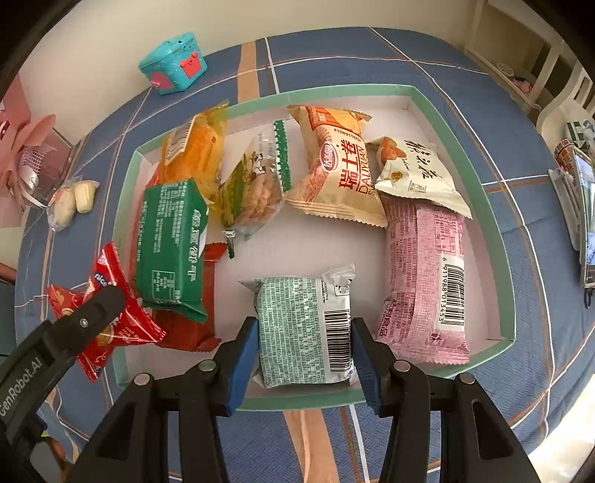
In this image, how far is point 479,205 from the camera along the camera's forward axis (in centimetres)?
12.5

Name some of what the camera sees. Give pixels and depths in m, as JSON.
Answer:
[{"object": "green packet", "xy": [170, 245], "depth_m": 0.109}, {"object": "shallow green-rimmed box", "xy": [492, 224], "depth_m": 0.117}]

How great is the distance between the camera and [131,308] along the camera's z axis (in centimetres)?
11.1

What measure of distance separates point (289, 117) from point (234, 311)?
179 millimetres

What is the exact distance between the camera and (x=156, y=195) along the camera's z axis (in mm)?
112

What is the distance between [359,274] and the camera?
0.480 ft

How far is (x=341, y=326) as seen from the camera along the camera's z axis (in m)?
0.110

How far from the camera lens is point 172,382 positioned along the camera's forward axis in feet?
0.221

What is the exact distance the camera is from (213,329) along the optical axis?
0.146 m

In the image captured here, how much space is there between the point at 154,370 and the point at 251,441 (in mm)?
98

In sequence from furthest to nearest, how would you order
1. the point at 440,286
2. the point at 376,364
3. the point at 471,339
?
the point at 471,339 > the point at 440,286 > the point at 376,364

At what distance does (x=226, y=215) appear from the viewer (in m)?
0.142

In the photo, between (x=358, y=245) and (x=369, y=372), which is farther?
(x=358, y=245)

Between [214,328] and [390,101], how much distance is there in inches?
9.95

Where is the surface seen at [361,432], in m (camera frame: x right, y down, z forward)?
(0.042, 0.118, 0.121)

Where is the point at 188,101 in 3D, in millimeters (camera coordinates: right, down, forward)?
(-152, -215, 224)

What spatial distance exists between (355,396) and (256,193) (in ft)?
0.411

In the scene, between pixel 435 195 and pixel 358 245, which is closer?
pixel 435 195
